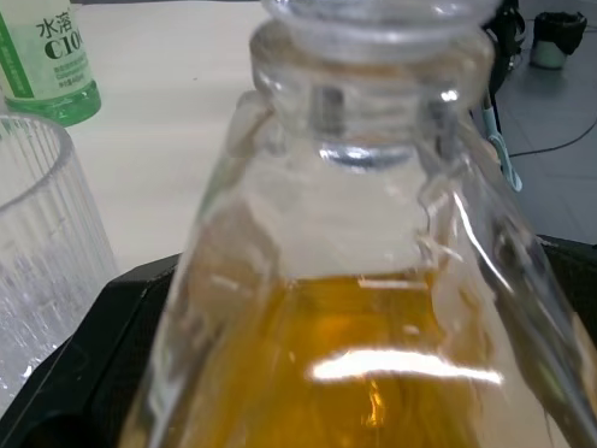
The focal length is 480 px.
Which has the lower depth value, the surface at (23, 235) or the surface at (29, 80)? surface at (23, 235)
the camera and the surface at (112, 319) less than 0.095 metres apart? Yes.
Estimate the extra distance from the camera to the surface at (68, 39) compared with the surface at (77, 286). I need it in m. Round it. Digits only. 0.19
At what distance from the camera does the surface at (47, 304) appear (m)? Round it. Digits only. 0.13
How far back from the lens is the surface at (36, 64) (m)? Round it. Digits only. 0.32
